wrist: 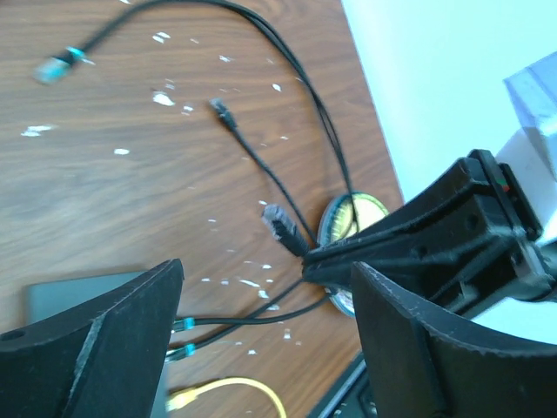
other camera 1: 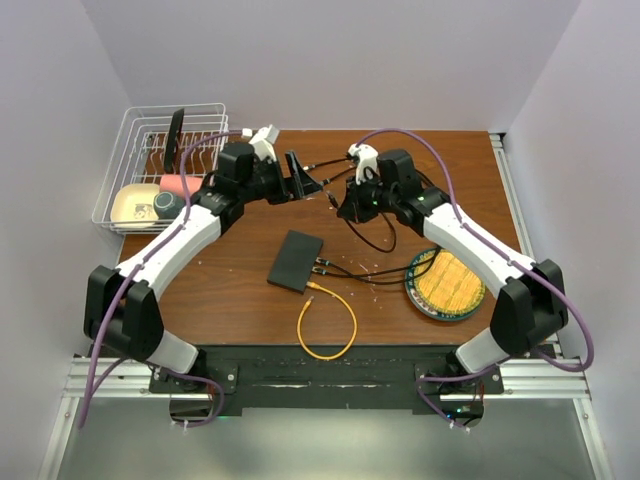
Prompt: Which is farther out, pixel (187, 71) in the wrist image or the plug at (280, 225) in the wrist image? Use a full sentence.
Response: Given pixel (187, 71) in the wrist image and the plug at (280, 225) in the wrist image, the farther one from the lens is pixel (187, 71) in the wrist image.

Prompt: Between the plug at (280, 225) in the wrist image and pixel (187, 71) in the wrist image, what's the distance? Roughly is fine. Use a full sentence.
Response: The real-world distance between the plug at (280, 225) in the wrist image and pixel (187, 71) in the wrist image is approximately 29 cm.

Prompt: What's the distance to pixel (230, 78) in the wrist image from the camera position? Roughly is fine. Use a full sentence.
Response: The camera is separated from pixel (230, 78) in the wrist image by 44 cm.

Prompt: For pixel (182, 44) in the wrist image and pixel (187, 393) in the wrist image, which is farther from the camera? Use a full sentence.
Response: Of pixel (182, 44) in the wrist image and pixel (187, 393) in the wrist image, the more remote from the camera is pixel (182, 44) in the wrist image.

